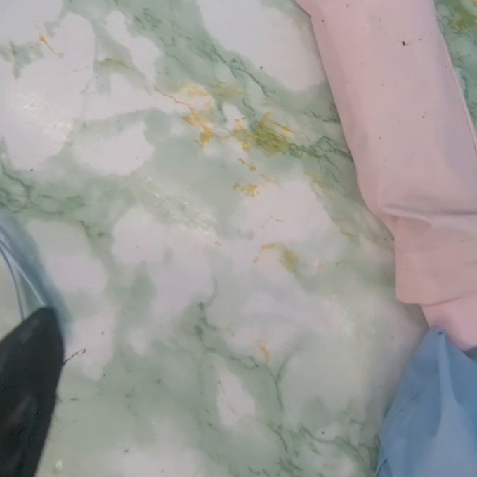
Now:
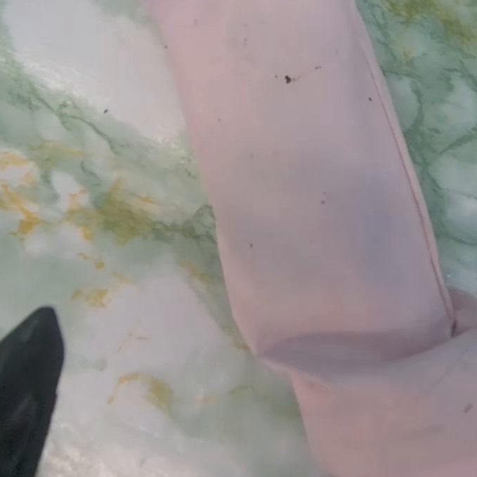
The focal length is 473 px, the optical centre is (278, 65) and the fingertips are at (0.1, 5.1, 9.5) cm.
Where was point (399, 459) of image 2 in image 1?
[462, 284]
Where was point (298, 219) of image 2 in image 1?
[408, 125]
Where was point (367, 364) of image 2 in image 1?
[445, 214]
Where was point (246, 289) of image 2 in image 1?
[374, 165]
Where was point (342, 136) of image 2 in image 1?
[433, 82]
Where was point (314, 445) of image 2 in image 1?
[402, 282]
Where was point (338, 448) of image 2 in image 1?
[422, 278]
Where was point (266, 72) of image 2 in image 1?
[391, 37]
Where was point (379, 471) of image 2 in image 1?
[446, 296]
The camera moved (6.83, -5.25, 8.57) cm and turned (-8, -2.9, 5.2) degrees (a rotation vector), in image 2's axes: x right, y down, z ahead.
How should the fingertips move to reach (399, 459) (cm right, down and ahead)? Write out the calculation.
Match in image 1: (462, 284)
Lens distortion: small
Corrected for the turn = (462, 284) rotated by (8, 2.9, -5.2) degrees = (496, 194)
Shift in y = 194 - 459 = -265 px
Pixels from centre = 194 - 65 = 129 px
Depth = (focal length * move down - pixels from centre * move ahead) / shift = (473 * (-5.25) - 129 * 8.57) / (-265) = (-2483.25 - 1105.53) / (-265) = -3588.78 / (-265) = 13.5 cm
Right of the camera: about 3.4 cm
Down from the camera: about 10.5 cm
From the fingertips = (right, down, depth) - fingertips = (3.4, 10.5, 13.5) - (0.1, 5.1, 9.5) = (3.3, 5.4, 4.0) cm
Would the fingertips close on that exact spot? no
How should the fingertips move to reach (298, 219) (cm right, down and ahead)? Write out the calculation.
Match in image 1: (408, 125)
Lens distortion: small
Corrected for the turn = (408, 125) rotated by (8, 2.9, -5.2) degrees = (435, 46)
Shift in y = 46 - 219 = -173 px
Pixels from centre = 46 - 65 = -19 px
Depth = (focal length * move down - pixels from centre * move ahead) / shift = (473 * (-5.25) - (-19) * 8.57) / (-173) = (-2483.25 - (-162.83)) / (-173) = -2320.42 / (-173) = 13.4 cm
Right of the camera: about 0.6 cm
Down from the camera: about 4.1 cm
From the fingertips = (right, down, depth) - fingertips = (0.6, 4.1, 13.4) - (0.1, 5.1, 9.5) = (0.5, -1.0, 3.9) cm
Would the fingertips close on that exact spot? no
